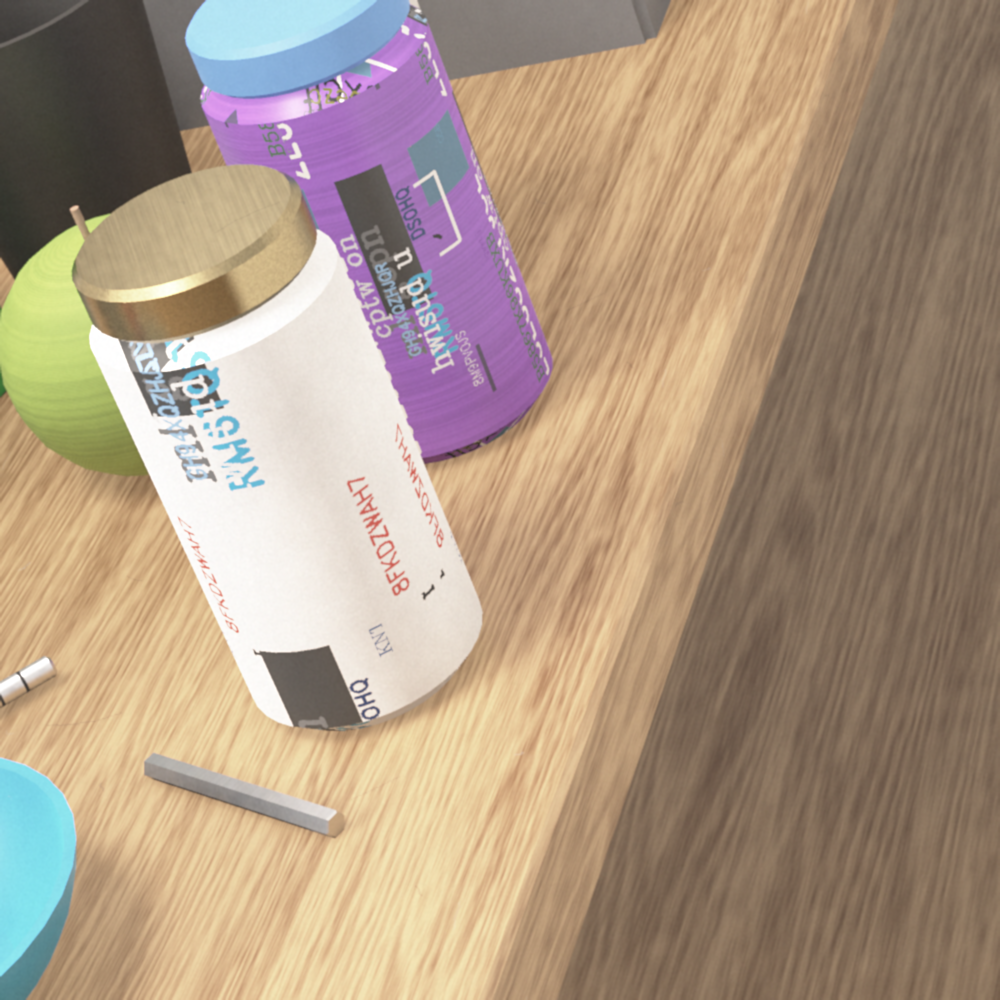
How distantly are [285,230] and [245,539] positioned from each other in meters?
0.078

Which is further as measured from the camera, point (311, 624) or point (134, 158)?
point (134, 158)

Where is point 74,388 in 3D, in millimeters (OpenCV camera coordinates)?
(-120, -32, 902)

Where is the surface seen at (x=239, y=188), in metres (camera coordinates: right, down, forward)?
(-0.062, -0.074, 0.762)

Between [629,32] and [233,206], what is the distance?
0.351m

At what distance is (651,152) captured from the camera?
1.012 m

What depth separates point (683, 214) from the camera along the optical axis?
97.1cm

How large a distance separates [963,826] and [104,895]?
3.741ft

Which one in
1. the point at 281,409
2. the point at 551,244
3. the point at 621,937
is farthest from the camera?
the point at 621,937

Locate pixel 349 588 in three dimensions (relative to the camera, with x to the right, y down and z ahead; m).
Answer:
(-0.037, 0.022, 0.776)

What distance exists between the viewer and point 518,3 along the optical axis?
108.0 centimetres

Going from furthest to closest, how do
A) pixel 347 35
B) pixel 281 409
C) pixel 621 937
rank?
pixel 621 937 → pixel 347 35 → pixel 281 409

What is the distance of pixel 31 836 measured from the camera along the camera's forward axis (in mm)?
776

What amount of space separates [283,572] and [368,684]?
0.039 meters

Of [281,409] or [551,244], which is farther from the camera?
[551,244]

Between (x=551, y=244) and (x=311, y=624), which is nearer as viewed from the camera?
(x=311, y=624)

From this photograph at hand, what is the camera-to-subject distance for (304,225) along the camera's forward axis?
74.9 cm

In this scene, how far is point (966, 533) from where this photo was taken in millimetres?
2093

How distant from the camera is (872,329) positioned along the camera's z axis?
233.8cm

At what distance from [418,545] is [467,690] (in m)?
0.043

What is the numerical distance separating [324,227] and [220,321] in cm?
12.0

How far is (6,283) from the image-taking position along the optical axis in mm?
1086

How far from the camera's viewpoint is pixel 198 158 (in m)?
1.119
